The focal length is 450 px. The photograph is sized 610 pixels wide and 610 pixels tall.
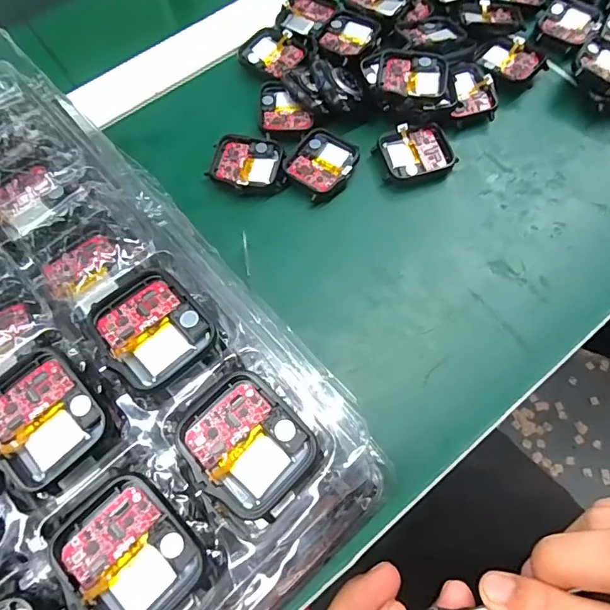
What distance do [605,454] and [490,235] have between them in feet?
2.870

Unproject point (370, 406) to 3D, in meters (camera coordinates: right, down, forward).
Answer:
(0.036, 0.055, 0.243)

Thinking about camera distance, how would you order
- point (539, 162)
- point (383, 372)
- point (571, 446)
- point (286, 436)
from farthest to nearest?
point (571, 446) → point (539, 162) → point (383, 372) → point (286, 436)

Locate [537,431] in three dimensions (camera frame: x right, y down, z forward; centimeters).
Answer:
(47.7, 26.1, 91.5)

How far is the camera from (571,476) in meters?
0.886

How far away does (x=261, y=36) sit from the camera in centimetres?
31.6

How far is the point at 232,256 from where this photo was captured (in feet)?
0.853

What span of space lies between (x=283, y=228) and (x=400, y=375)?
112 millimetres

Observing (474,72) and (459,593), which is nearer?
(459,593)

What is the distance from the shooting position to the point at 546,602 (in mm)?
156

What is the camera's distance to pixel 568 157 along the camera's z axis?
11.19 inches

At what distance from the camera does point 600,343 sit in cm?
68.9

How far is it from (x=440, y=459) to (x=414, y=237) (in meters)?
0.129

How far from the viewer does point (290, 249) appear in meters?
0.270

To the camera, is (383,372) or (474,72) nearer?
(383,372)

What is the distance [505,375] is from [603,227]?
0.116m

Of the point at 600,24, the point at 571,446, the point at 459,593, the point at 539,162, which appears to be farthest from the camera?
the point at 571,446

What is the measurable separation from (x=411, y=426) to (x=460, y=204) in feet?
0.461

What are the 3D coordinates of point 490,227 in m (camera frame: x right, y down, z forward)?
(0.113, -0.047, 0.270)

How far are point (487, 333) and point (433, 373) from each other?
3.9 cm

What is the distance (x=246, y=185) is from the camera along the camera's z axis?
0.270m

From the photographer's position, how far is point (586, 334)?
0.794ft

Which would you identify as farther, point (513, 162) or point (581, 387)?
point (581, 387)
